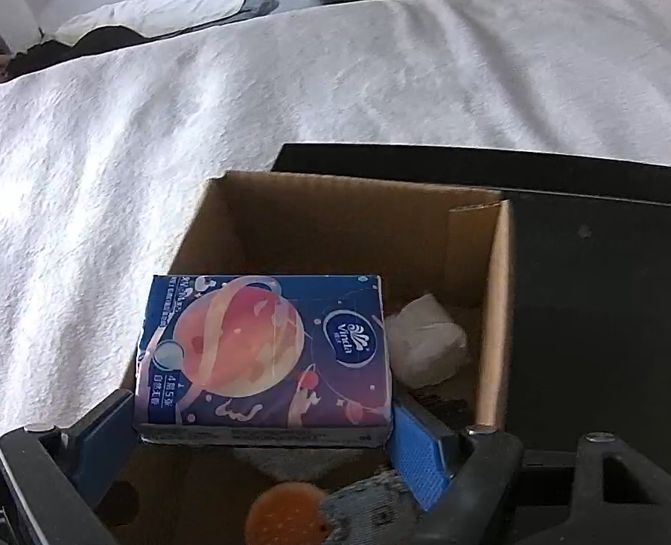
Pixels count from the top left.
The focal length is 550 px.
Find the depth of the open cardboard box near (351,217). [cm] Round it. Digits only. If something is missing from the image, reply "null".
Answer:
28
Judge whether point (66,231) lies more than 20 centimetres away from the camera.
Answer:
Yes
